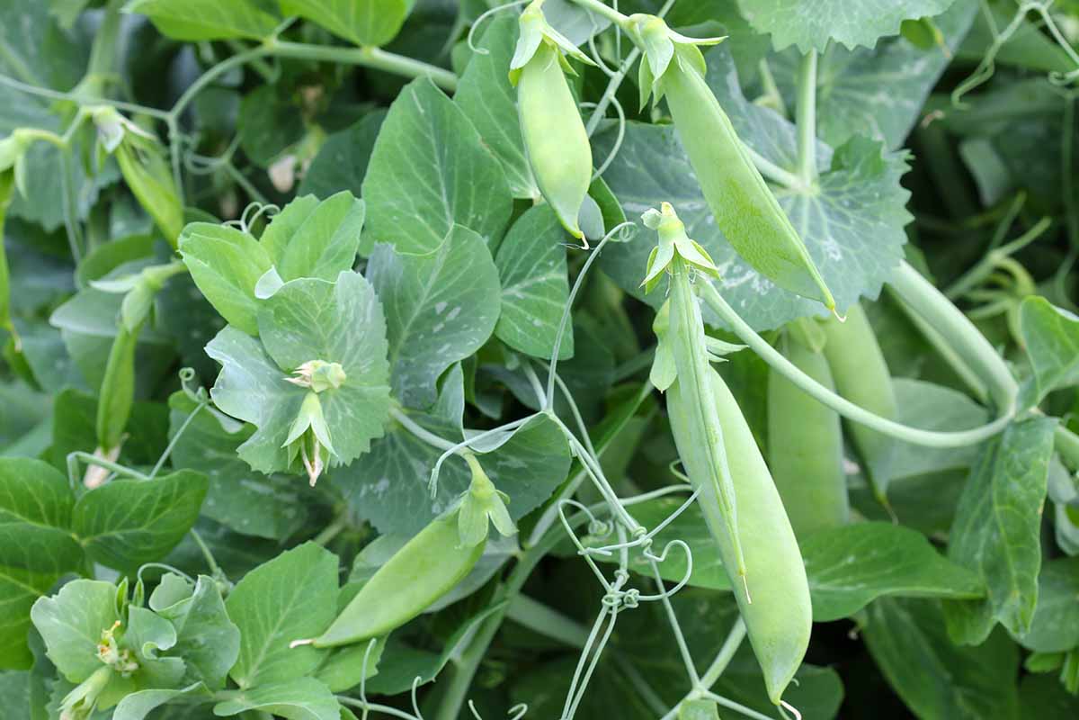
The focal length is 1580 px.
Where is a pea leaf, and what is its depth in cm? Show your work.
Position in the image: (818, 216)
Edges: (604, 173), (905, 236)
Span in pixels = √((905 - 604)² + (236 - 173)²) = 308 px
Physical span ≈ 6.1 cm
Distance from the camera = focal length × physical span / span in pixels = 1580 × 6.1 / 308 = 31.3 cm
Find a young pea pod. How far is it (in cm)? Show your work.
Position in the image: (730, 471)
Edges: (653, 211), (778, 699)
Span in pixels = √((778 - 653)² + (699 - 211)²) = 504 px
Physical span ≈ 8.0 cm
Distance from the camera = focal length × physical span / span in pixels = 1580 × 8.0 / 504 = 25.1 cm
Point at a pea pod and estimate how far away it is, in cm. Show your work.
Position in the image: (725, 162)
Edges: (641, 15), (829, 309)
Span in pixels = √((829 - 641)² + (309 - 15)²) = 349 px
Physical span ≈ 5.6 cm
Distance from the camera = focal length × physical span / span in pixels = 1580 × 5.6 / 349 = 25.4 cm
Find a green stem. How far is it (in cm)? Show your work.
Position in the image: (845, 402)
Edges: (702, 297), (985, 439)
Span in pixels = √((985 - 702)² + (439 - 297)²) = 317 px
Physical span ≈ 5.6 cm
Distance from the camera = focal length × physical span / span in pixels = 1580 × 5.6 / 317 = 27.9 cm
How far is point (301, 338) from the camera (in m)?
0.273
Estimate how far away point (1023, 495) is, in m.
0.307
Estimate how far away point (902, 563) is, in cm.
31.7
